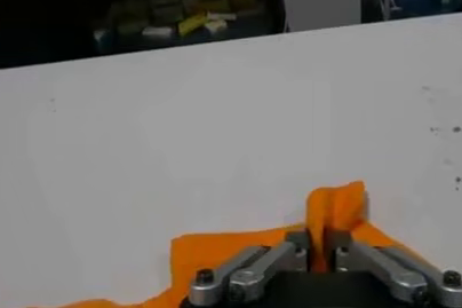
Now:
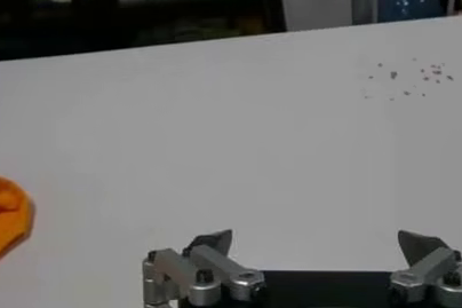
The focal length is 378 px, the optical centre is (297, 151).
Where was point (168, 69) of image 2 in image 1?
[105, 106]
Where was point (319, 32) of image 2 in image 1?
[350, 33]
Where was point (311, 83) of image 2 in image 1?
[350, 140]
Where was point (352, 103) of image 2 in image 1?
[436, 194]
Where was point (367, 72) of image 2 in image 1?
[450, 119]
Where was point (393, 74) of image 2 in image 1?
out of view
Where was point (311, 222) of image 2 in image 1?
out of view
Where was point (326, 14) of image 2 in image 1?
out of view
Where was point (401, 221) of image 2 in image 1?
out of view
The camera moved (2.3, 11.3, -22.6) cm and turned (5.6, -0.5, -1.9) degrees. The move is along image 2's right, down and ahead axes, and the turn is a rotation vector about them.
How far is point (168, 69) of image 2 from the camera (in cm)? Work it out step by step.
Match in image 1: (105, 106)
Lens distortion: small
Without the rotation = (105, 106) rotated by (-5.6, 0.5, 1.9) degrees = (112, 137)
Disparity in y = 137 - 69 = 68 px
Pixels from centre = 137 - 151 = -14 px
Depth = (focal length × move down - pixels from centre × move ahead) / disparity = (378 × 11.3 - (-14) × (-22.6)) / 68 = (4271.4 - 316.4) / 68 = 3955 / 68 = 58.2 cm
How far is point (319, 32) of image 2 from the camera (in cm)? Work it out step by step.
Match in image 1: (350, 33)
Lens distortion: small
Without the rotation = (350, 33) rotated by (-5.6, 0.5, 1.9) degrees = (355, 74)
Disparity in y = 74 - 32 = 42 px
Pixels from centre = 74 - 151 = -77 px
Depth = (focal length × move down - pixels from centre × move ahead) / disparity = (378 × 11.3 - (-77) × (-22.6)) / 42 = (4271.4 - 1740.2) / 42 = 2531.2 / 42 = 60.3 cm
